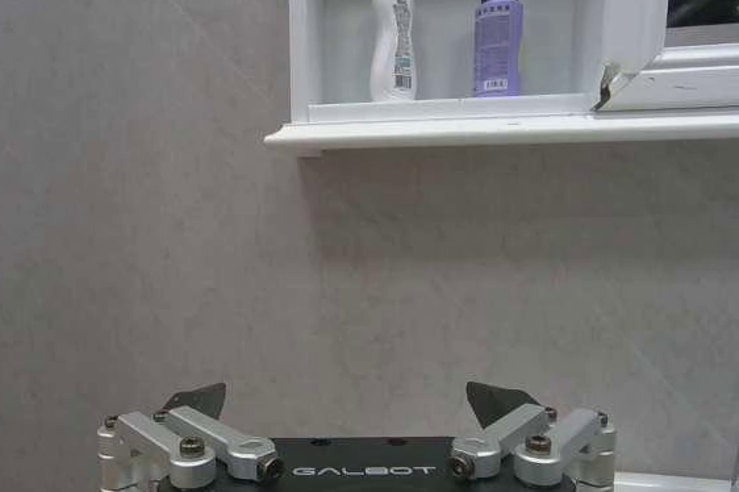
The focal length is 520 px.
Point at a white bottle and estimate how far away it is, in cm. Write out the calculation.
Pixel: (393, 30)
Opposite edges: (375, 26), (412, 26)
Apparent size = 412 − 375 = 37 px
True size ≈ 3.5 cm
Depth = focal length × true size ÷ apparent size = 520 × 3.5 ÷ 37 = 49.2 cm
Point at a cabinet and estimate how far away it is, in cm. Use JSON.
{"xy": [450, 129], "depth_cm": 44.8}
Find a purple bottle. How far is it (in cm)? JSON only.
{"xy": [499, 33], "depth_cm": 47.1}
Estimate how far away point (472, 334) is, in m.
0.59
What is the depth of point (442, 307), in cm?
59.0
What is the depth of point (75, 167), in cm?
65.0
